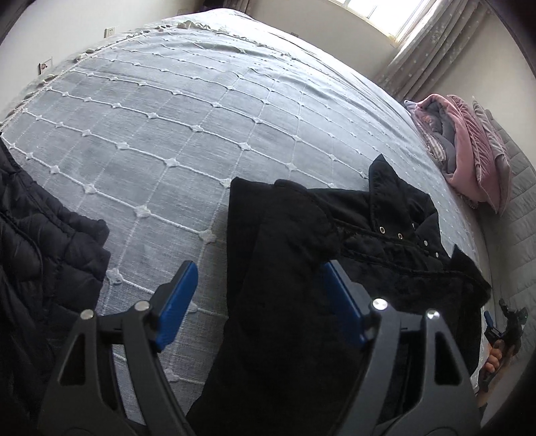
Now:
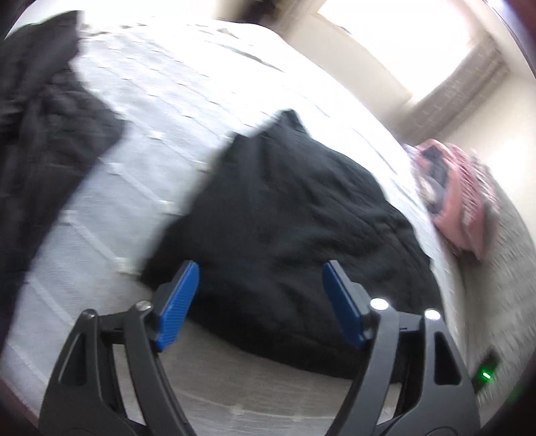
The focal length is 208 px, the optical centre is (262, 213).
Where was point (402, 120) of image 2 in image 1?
[392, 73]
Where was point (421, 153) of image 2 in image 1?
[423, 108]
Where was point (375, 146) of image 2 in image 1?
[378, 115]
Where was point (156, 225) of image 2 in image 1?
hidden
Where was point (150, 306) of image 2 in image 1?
on the gripper
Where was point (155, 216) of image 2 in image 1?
hidden
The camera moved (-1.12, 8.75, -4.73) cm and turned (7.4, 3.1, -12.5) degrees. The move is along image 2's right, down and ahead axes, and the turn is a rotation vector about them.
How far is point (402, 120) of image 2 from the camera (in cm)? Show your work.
Same point in image 1: (392, 73)
Lens distortion: too large to triangulate
Estimated depth ≈ 163.8 cm
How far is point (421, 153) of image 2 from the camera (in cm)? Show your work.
Same point in image 1: (423, 108)
Lens distortion: too large to triangulate
Estimated depth ≈ 97.3 cm
